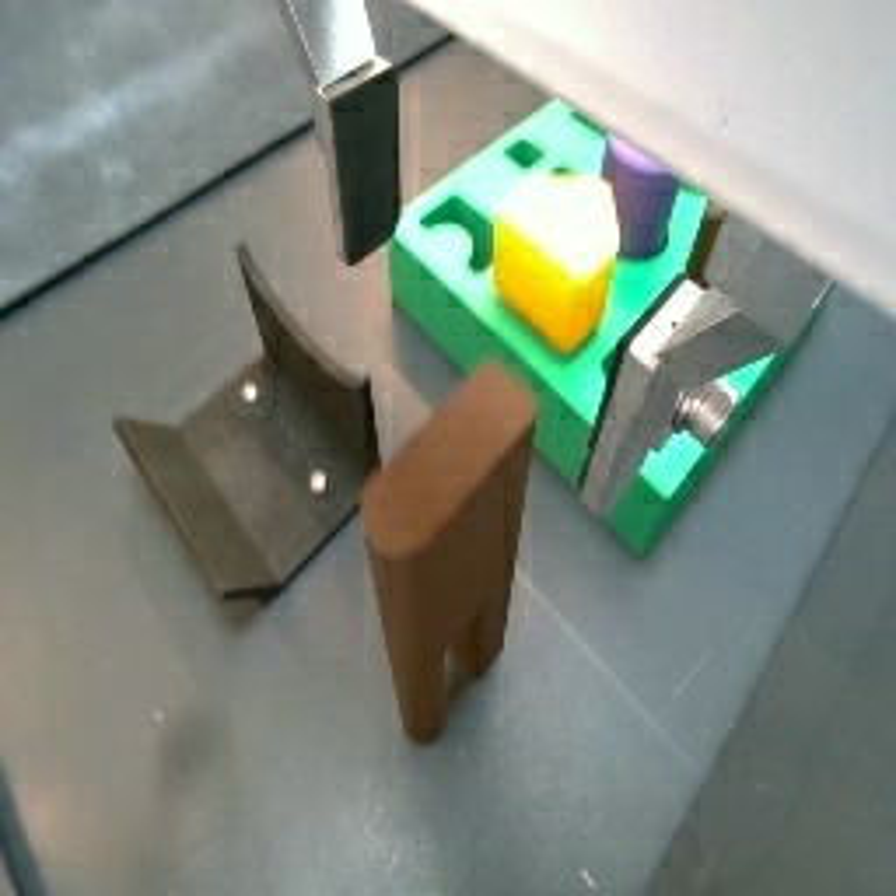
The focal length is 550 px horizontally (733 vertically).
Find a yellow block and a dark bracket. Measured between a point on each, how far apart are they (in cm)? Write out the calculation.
Yellow block: at (554, 236), depth ≈ 29.0 cm
Dark bracket: at (264, 474), depth ≈ 33.8 cm
Gap in the image plane ≈ 19.4 cm
Depth gap = 33.8 - 29.0 = 4.8 cm
Straight-line distance = √(gap in the image plane² + depth gap²) = √(19.4² + 4.8²) = 20.0 cm
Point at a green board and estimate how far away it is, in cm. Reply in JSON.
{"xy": [439, 253], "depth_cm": 36.3}
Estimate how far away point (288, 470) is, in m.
0.339
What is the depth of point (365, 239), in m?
0.167
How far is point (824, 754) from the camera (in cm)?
23.2
